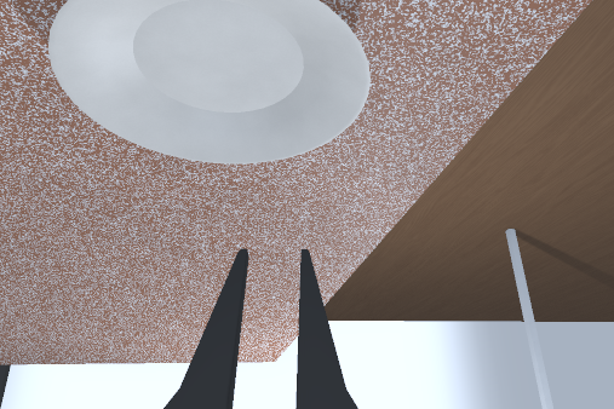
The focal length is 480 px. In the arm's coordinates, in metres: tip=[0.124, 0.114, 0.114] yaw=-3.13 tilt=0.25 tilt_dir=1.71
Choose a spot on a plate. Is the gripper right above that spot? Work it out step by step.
Plate: pixel (210, 64)
Going straight down, the gripper lands: above the image
Offset right in the image: about -0.045 m
Offset up in the image: about -0.091 m
Image right, in the arm's axes = (cos(yaw), sin(yaw)) = (cos(-3.13), sin(-3.13)) = (-1.000, -0.012)
Image up, in the arm's axes = (-sin(yaw), cos(yaw)) = (0.012, -1.000)
Move = offset right * image right + offset up * image up = -0.045 * (-1.000, -0.012) + (-0.091) * (0.012, -1.000) = (0.044, 0.092) m
Goal = tip + move = (0.124, 0.114) + (0.044, 0.092) = (0.168, 0.206) m
Length of the move = sqrt(0.044^2 + 0.092^2) = 0.102 m
Lined up (within 0.02 m)? 0.102 >= 0.02, so no
